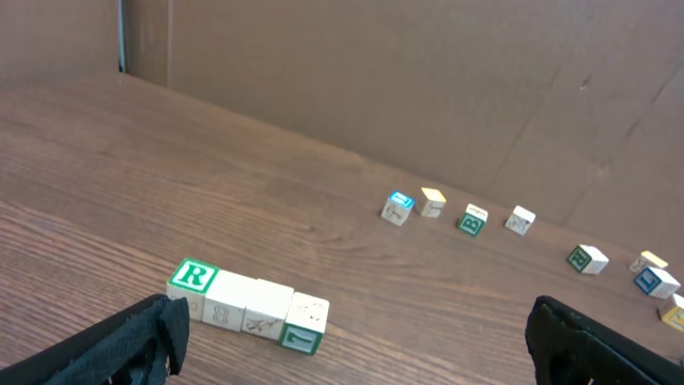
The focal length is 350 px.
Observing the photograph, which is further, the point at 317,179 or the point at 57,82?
the point at 57,82

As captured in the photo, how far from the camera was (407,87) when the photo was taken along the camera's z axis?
1.891 ft

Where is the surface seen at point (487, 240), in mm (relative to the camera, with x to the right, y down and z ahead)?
(207, 67, 495)

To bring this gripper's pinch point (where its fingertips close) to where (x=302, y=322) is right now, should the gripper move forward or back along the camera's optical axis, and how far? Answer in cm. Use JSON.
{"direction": "forward", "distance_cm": 16.1}

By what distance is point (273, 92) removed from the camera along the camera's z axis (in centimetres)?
64.6

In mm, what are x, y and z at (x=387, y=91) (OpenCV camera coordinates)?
(75, -172, 588)

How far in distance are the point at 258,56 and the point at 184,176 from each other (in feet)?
1.012

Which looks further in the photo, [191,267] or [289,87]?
[289,87]

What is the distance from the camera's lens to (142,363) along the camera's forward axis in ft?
0.274

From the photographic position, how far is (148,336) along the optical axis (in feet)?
0.272

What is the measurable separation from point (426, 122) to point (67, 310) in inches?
20.76

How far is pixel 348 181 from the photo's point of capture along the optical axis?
1.731 ft

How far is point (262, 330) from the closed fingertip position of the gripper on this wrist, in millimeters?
192

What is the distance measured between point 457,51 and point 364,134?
0.202 m

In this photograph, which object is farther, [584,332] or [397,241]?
[397,241]

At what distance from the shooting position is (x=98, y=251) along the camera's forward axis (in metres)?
0.294

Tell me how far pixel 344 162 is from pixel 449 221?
19.5 centimetres

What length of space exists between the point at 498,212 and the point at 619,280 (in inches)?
7.41

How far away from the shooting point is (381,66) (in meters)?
0.574

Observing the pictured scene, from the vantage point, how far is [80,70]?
60.9 cm

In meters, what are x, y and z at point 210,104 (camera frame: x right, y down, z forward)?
(-0.245, -0.164, 0.637)

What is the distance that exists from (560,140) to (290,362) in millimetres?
532

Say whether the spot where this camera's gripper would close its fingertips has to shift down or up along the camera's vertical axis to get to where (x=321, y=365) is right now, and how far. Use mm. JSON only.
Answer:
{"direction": "down", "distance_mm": 97}

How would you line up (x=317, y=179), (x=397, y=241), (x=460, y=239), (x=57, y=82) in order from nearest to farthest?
(x=397, y=241)
(x=460, y=239)
(x=317, y=179)
(x=57, y=82)

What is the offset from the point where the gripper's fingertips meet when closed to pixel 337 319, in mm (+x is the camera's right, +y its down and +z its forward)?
(-4, 77, 209)

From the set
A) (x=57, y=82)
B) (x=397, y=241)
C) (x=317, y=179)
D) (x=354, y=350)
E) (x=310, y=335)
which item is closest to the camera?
(x=310, y=335)

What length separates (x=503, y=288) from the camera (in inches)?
16.11
